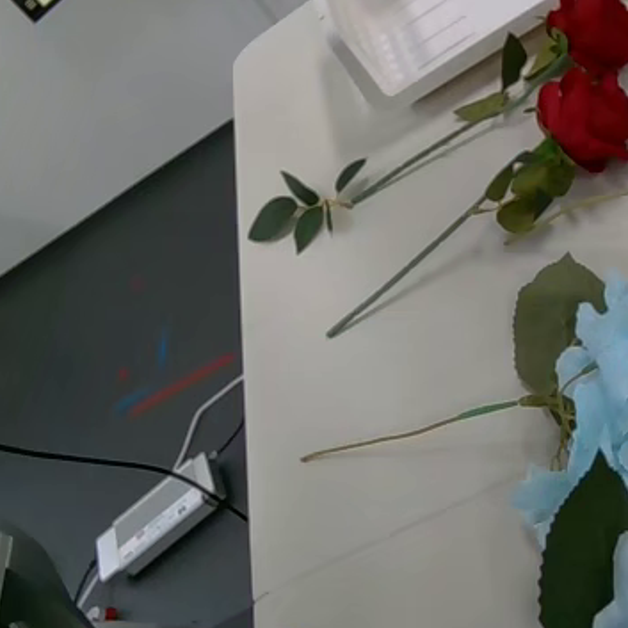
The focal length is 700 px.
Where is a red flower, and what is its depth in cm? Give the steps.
Pixel: (596, 31)
Endpoints: (569, 47), (620, 0)
Apparent size = √((620 − 569)² + (47 − 0)²) = 69 px
Physical size ≈ 6.1 cm
Depth = focal length × physical size / apparent size = 700 × 6.1 / 69 = 61.9 cm
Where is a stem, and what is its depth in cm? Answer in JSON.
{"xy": [481, 410], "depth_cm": 49.1}
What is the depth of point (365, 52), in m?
0.737
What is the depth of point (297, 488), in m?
0.537
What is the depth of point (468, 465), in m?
0.472
